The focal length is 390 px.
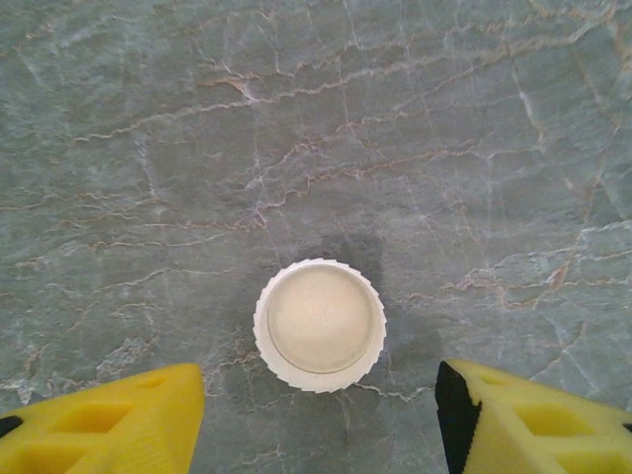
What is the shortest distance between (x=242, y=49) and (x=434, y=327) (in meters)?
0.123

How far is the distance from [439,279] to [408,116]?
6.0cm

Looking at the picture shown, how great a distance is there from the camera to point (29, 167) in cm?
14.9

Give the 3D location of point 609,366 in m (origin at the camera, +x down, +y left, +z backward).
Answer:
(0.043, -0.100, -0.129)

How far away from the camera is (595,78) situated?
136 mm

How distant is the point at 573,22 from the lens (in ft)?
0.453

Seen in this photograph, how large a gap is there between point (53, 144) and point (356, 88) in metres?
0.118

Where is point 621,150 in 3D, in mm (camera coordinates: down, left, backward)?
(-30, -108, -133)

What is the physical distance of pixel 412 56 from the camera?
14.1 centimetres

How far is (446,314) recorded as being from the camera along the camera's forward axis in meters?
0.134

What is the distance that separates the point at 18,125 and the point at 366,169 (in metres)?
0.136

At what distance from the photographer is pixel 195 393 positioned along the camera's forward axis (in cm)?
8.4

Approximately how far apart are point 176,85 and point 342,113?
0.210ft

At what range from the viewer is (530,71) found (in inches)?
5.42

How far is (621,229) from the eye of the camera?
13.2cm

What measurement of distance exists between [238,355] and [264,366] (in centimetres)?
1.0

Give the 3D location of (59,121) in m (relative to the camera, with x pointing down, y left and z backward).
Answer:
(-0.045, 0.098, -0.149)

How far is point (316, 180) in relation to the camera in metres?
0.140
